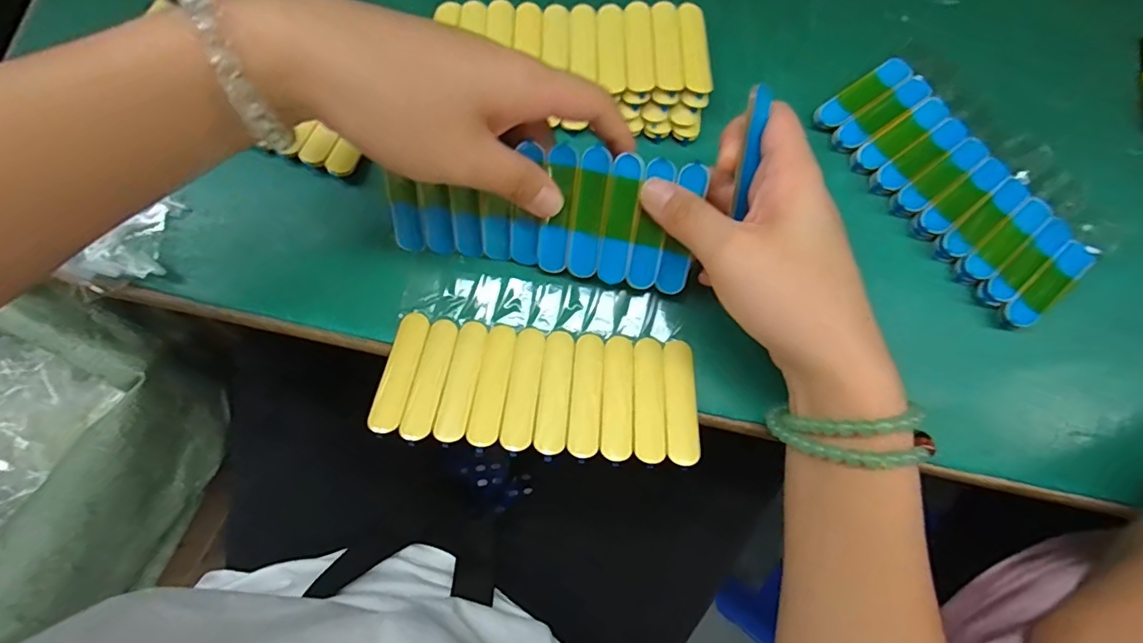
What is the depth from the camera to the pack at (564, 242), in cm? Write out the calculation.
Edges: (389, 206), (691, 257)
Physical size parallel to the image plane ≈ 15.0 cm
Apparent size = sqrt((691 - 389)^2 + (257 - 206)^2) = 306 px
Focal length ≈ 520 px
Distance from the camera = focal length * physical size / apparent size = 520 * 15.0 / 306 = 25.5 cm
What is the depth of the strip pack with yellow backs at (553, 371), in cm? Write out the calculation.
Edges: (387, 355), (695, 388)
Physical size parallel to the image plane ≈ 15.3 cm
Apparent size = sqrt((695 - 387)^2 + (388 - 355)^2) = 310 px
Distance from the camera = focal length * physical size / apparent size = 520 * 15.3 / 310 = 25.7 cm
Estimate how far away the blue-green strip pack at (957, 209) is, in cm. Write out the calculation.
Edges: (848, 84), (1058, 300)
Physical size parallel to the image plane ≈ 16.1 cm
Apparent size = sqrt((1058 - 848)^2 + (300 - 84)^2) = 301 px
Distance from the camera = focal length * physical size / apparent size = 520 * 16.1 / 301 = 27.8 cm
